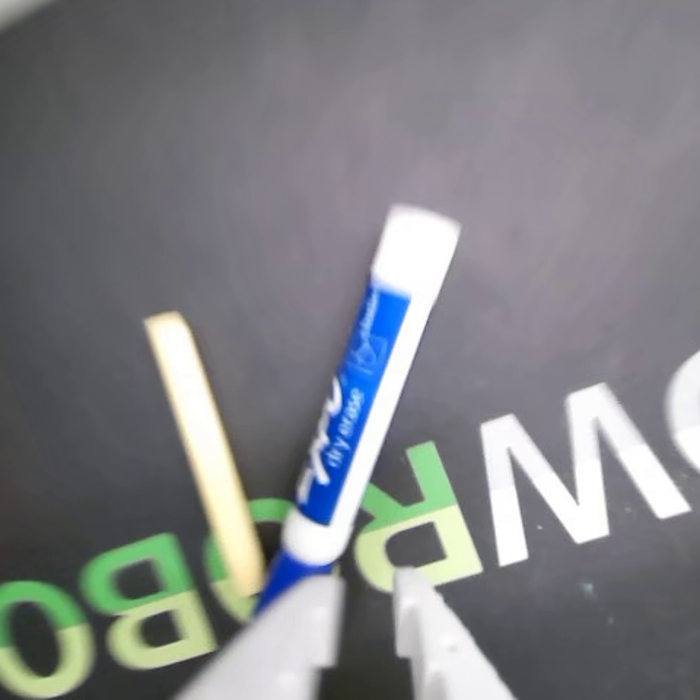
Q1. how wide would u say the thin yellow stick is
A. 11 millimeters
B. 25 millimeters
A1. A.

Q2. How much length does the thin yellow stick have?
A. 21 millimeters
B. 42 millimeters
C. 83 millimeters
A2. C.

Q3. Could you check which is nearer to the camera, the marker near (417, 239) or the thin yellow stick?
A. the thin yellow stick
B. the marker
A3. B.

